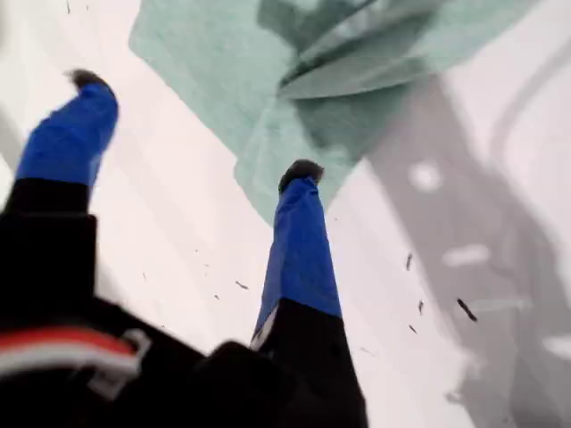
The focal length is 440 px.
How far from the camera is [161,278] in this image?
1.523ft

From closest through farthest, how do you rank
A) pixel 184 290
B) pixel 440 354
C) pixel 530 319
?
pixel 530 319
pixel 440 354
pixel 184 290

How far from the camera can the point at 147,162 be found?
1.281 ft

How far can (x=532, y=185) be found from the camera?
217 millimetres

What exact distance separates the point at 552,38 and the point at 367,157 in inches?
4.13

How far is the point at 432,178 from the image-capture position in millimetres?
243

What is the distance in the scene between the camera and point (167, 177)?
385 mm

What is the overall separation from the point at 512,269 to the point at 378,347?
12.0 cm

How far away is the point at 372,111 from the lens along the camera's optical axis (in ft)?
0.791

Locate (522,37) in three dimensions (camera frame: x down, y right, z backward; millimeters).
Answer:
(-78, 106, -195)

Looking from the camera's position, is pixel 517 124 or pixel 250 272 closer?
pixel 517 124

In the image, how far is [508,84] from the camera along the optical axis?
0.204m

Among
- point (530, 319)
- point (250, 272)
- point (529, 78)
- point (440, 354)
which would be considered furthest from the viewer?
point (250, 272)

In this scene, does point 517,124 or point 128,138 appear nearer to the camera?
point 517,124

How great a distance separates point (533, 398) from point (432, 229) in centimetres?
12.5

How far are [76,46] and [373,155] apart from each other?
0.283m

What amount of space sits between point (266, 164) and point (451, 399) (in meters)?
0.209

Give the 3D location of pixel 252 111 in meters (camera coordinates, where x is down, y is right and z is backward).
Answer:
(-0.068, -0.020, -0.289)

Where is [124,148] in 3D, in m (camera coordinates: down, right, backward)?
(-0.060, -0.144, -0.400)

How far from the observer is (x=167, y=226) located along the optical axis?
418 mm

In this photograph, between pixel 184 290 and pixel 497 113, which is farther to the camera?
pixel 184 290

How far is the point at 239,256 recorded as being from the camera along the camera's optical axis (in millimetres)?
379

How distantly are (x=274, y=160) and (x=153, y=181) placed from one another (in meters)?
0.159
